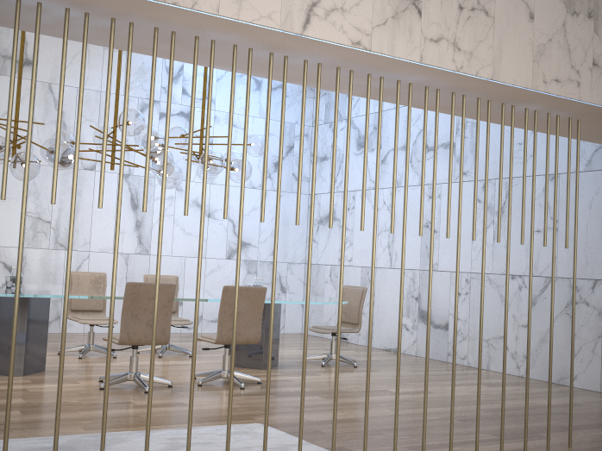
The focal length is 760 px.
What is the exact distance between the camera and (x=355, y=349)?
11634 millimetres

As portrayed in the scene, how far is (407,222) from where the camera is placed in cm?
1162

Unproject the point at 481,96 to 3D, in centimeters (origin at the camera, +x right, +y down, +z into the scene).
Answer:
(128, -92, 549)

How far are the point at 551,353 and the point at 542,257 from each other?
4.04 metres

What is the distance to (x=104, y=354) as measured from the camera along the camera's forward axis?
30.4 ft

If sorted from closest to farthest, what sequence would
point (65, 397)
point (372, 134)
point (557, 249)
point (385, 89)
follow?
point (385, 89), point (65, 397), point (557, 249), point (372, 134)

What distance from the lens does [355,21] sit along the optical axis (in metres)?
4.40

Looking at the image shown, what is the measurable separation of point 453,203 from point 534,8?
5.75m

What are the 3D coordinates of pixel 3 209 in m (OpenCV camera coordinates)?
(-4.34, -0.24, 10.91)

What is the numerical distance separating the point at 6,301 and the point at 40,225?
13.3ft

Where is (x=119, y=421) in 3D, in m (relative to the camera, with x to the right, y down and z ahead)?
(-1.35, 1.46, 5.65)

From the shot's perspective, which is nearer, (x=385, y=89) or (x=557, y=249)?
(x=385, y=89)

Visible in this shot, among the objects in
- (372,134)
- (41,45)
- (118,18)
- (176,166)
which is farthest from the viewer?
(372,134)

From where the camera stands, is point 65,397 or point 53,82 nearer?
point 65,397

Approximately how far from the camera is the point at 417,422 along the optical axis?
6344 mm

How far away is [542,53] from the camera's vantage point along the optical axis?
529cm

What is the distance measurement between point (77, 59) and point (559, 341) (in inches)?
311

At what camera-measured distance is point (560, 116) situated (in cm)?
609

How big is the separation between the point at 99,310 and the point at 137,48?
551 centimetres

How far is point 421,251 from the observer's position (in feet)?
37.2

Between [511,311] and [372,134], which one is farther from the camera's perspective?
[372,134]

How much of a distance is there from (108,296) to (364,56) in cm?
379

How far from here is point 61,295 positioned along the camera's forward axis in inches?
271
